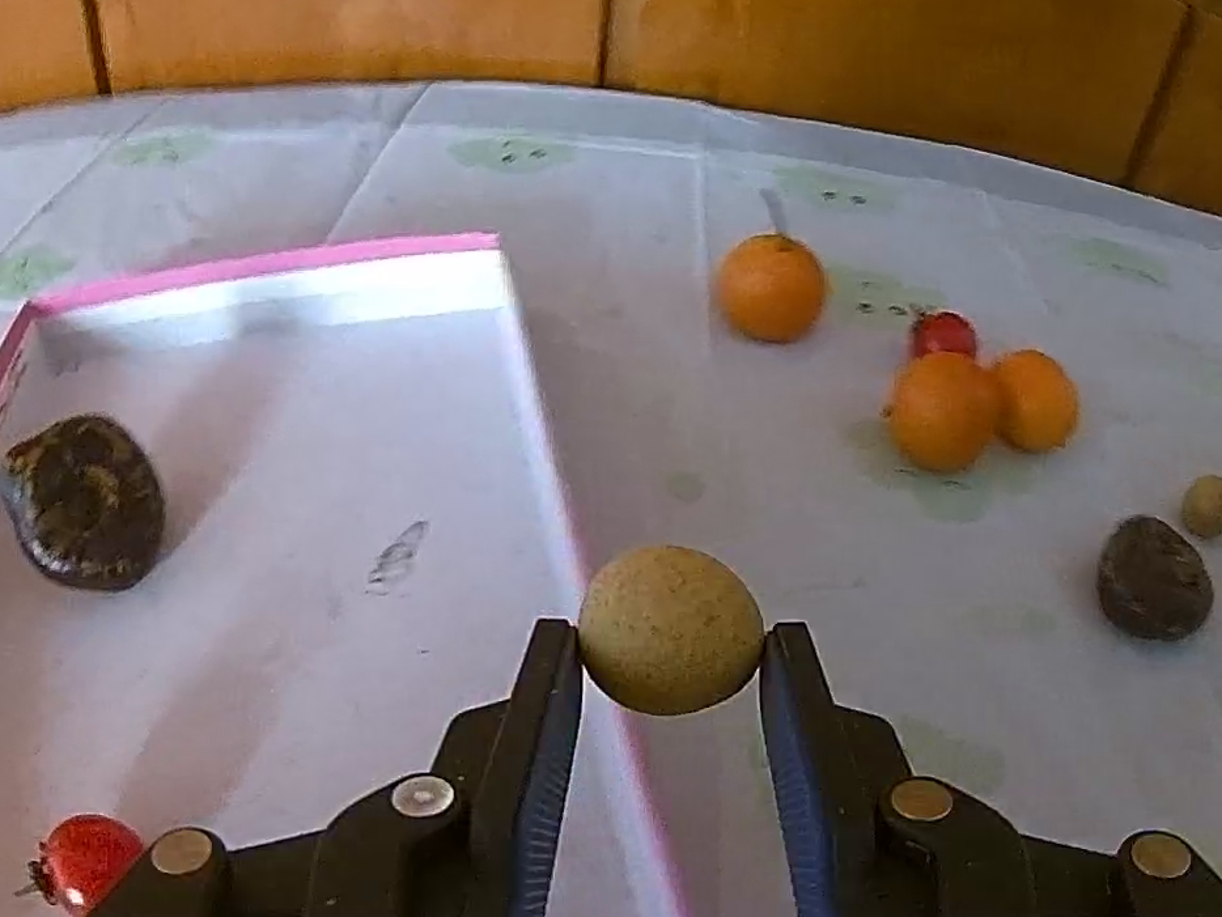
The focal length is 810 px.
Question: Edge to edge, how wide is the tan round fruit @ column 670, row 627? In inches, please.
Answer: 1.1

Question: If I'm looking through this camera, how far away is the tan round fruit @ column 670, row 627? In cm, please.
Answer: 10.9

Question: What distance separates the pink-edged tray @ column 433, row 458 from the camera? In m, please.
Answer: 0.232

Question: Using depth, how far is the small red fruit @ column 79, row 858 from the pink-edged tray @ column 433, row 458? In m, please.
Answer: 0.151

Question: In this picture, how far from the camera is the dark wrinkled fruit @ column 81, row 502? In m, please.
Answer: 0.170

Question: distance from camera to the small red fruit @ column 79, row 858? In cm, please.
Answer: 11.3

